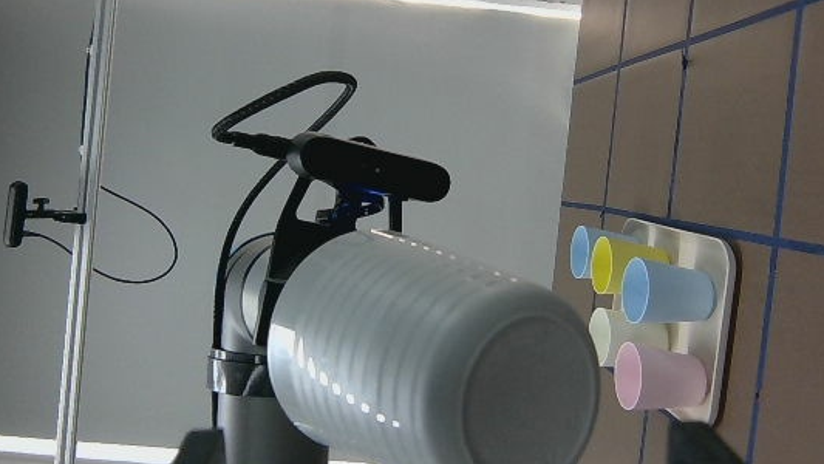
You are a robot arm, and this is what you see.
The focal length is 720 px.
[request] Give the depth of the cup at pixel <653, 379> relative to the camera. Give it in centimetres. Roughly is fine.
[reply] The depth is 80 cm.
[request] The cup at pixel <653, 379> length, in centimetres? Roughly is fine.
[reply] 10 cm.
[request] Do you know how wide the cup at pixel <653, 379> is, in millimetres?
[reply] Approximately 63 mm.
